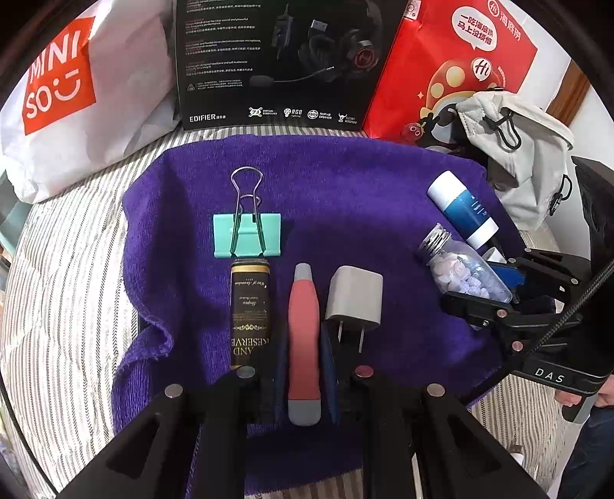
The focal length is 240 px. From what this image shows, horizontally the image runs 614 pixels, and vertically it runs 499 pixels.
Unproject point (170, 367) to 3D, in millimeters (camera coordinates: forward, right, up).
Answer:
(88, -60, -46)

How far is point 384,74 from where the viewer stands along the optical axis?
18.0 centimetres

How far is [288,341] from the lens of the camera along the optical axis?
109 mm

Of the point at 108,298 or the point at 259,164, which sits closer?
the point at 108,298

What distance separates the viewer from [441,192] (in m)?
0.185

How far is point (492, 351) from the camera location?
0.140 metres

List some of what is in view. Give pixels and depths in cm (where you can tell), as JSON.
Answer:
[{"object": "mint-green binder clip", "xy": [248, 236], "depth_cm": 13.8}, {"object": "grey plug adapter", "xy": [355, 296], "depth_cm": 11.7}, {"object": "black mini bottle", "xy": [250, 311], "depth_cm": 12.1}, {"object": "striped quilted bed", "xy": [69, 292]}, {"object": "purple towel", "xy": [345, 200], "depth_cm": 18.2}]

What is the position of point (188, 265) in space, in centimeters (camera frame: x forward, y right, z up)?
(13.0, -6.9, 0.0)

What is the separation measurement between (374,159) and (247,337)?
175mm

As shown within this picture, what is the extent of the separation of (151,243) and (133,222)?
0.025 m

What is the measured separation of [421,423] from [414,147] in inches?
8.90

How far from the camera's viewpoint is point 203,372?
0.353 feet

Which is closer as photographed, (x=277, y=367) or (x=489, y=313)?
(x=277, y=367)

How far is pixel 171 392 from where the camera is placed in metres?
0.063

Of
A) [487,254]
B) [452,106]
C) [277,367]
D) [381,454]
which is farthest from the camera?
[452,106]

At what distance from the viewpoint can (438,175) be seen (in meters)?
0.208

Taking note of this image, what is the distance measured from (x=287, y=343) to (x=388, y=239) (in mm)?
113

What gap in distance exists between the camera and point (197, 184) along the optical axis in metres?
0.150
